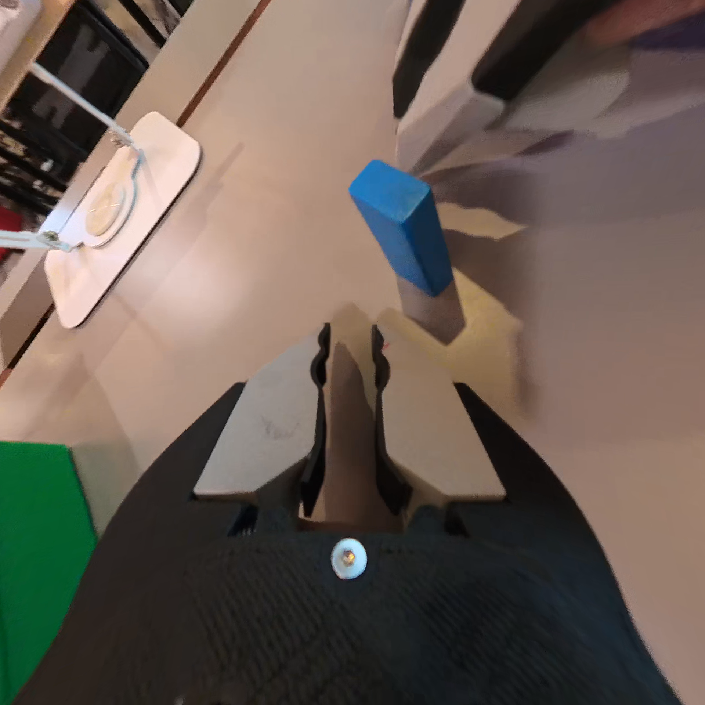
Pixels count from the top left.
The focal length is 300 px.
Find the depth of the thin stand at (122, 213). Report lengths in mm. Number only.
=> 297
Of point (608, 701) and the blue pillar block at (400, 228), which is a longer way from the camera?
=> blue pillar block at (400, 228)
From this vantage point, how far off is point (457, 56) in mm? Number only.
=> 82
